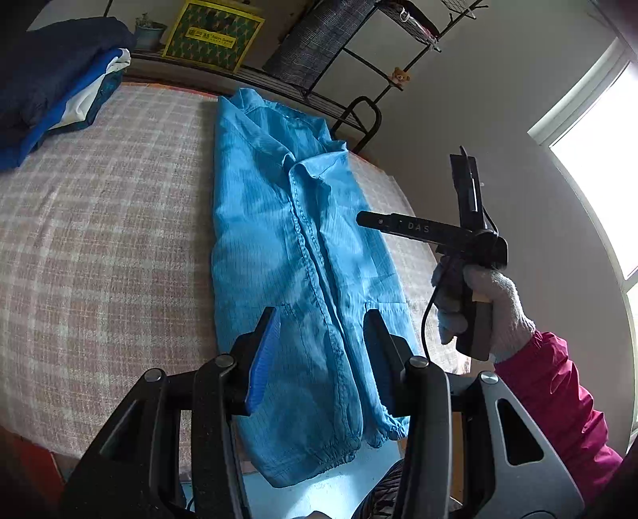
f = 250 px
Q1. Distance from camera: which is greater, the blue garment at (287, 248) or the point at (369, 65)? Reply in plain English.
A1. Between the blue garment at (287, 248) and the point at (369, 65), the greater distance from the camera belongs to the point at (369, 65).

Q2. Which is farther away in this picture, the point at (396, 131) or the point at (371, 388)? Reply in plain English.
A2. Between the point at (396, 131) and the point at (371, 388), the one lying at greater depth is the point at (396, 131).

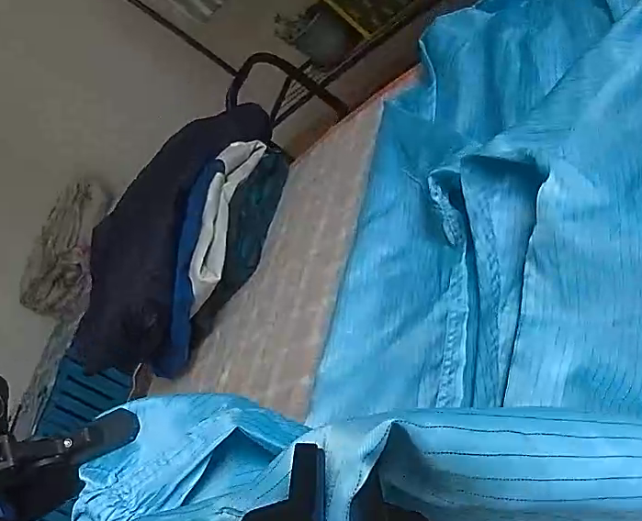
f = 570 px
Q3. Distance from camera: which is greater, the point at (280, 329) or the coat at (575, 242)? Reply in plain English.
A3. Between the point at (280, 329) and the coat at (575, 242), the greater distance from the camera belongs to the point at (280, 329).

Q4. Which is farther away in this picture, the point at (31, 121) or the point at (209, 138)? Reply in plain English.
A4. Between the point at (31, 121) and the point at (209, 138), the one lying at greater depth is the point at (31, 121).

